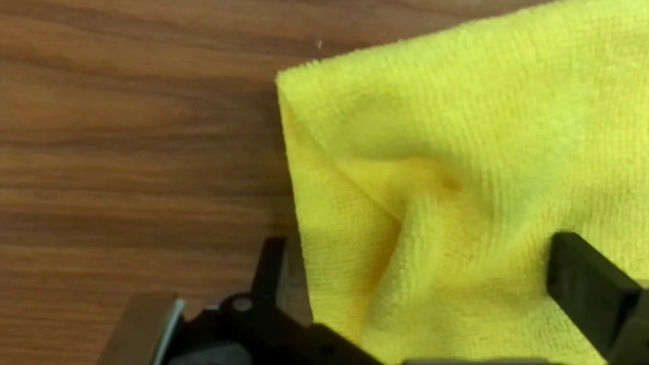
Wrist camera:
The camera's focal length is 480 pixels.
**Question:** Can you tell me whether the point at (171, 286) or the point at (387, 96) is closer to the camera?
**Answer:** the point at (387, 96)

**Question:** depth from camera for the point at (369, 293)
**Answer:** About 6.2 inches from the camera.

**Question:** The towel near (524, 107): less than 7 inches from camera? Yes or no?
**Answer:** yes

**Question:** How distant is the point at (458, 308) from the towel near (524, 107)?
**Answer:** Approximately 2.6 inches.

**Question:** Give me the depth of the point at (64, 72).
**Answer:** Somewhere near 5.9 inches.

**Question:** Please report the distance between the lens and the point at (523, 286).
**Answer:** 6.1 inches or so.

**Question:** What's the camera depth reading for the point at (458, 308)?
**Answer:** 6.2 inches.

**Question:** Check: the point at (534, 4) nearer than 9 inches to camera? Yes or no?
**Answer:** yes

